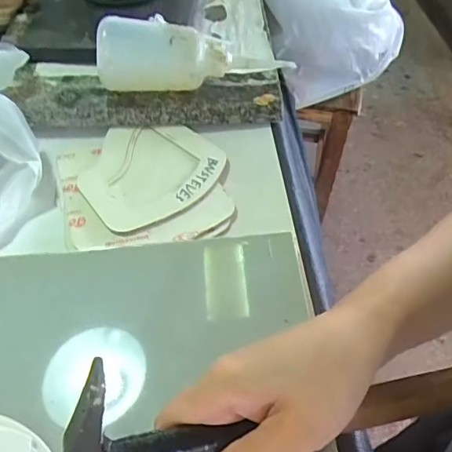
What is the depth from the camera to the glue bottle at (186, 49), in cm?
46.6
